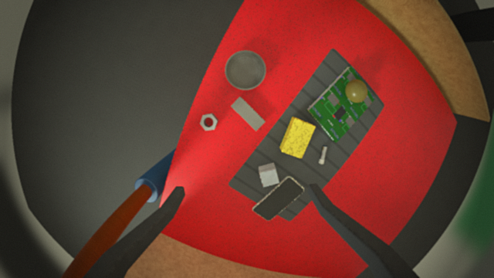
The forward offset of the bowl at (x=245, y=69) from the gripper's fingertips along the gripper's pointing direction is 31 centimetres.
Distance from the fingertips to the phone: 38 centimetres.
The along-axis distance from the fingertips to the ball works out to 23 centimetres.
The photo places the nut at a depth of 43 centimetres.
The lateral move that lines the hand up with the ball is 25 centimetres right.
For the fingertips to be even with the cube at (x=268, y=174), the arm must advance 27 centimetres.
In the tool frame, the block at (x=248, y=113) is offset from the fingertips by 1 centimetre right, 2 centimetres up and 29 centimetres forward.
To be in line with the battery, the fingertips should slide 21 centimetres right.
